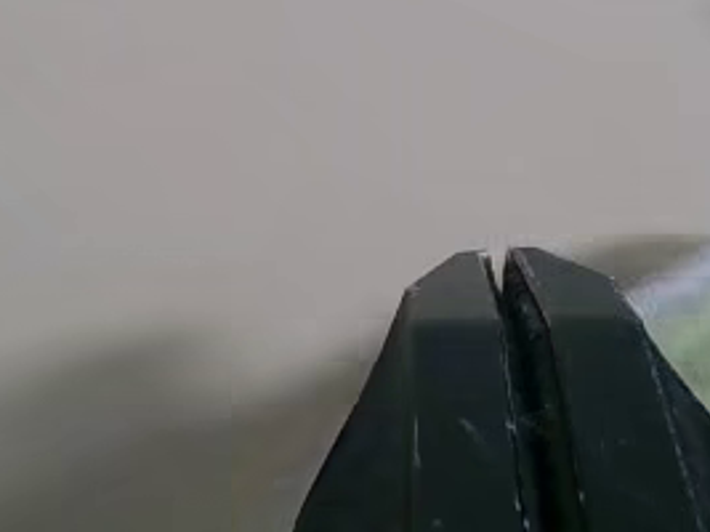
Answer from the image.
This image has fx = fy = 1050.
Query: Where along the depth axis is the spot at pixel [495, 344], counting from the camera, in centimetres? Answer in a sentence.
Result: It's roughly 7.8 centimeters from the lens.
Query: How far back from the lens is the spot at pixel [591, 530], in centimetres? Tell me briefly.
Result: Estimated at 6.2 centimeters.
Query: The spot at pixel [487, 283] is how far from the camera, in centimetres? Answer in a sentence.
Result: It's about 9.1 centimeters away.
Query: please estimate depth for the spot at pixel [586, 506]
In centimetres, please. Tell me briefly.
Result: Maybe 6.3 centimeters.
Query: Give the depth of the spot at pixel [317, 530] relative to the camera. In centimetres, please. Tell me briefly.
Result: 6.6 centimeters.
